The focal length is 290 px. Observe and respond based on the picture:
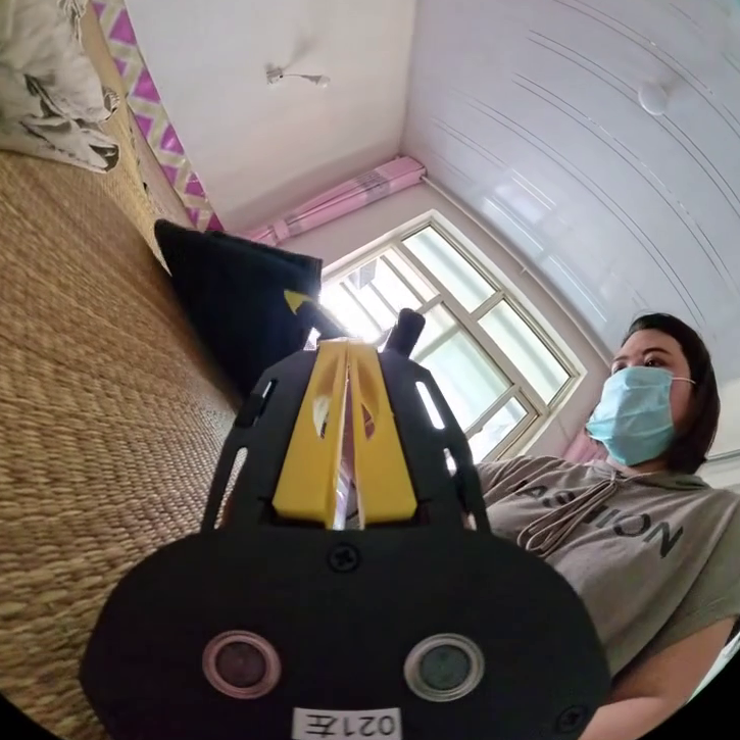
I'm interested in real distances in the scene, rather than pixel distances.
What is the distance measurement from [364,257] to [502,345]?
67.65 inches

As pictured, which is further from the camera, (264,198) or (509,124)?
(264,198)

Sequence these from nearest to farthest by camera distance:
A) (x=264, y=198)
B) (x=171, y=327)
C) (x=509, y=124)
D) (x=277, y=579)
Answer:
(x=277, y=579) < (x=171, y=327) < (x=509, y=124) < (x=264, y=198)

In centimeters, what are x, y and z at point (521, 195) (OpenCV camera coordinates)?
(148.2, -161.5, 222.4)

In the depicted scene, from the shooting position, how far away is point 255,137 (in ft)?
6.015

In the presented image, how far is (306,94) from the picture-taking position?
1.707 metres

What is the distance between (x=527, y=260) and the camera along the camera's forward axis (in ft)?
8.898

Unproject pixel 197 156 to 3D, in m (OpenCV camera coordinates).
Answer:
(-1.388, -1.692, 1.646)

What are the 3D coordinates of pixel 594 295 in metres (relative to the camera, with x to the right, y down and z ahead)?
(2.210, -0.656, 2.269)

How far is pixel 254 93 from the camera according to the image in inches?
57.33

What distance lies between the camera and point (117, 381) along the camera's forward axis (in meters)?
0.177

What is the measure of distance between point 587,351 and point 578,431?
0.864 m

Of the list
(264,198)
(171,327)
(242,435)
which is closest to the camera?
(242,435)

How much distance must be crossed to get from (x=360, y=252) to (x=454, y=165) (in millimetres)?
1463

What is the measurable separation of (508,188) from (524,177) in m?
0.237

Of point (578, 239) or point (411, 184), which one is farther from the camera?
point (411, 184)

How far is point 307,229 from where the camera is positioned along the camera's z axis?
271.6cm

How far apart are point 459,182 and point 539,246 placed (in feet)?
3.744

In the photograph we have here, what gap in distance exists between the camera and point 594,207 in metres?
1.700

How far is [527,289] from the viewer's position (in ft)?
9.050

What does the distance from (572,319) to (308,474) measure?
3.379 metres

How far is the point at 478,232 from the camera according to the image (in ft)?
9.620
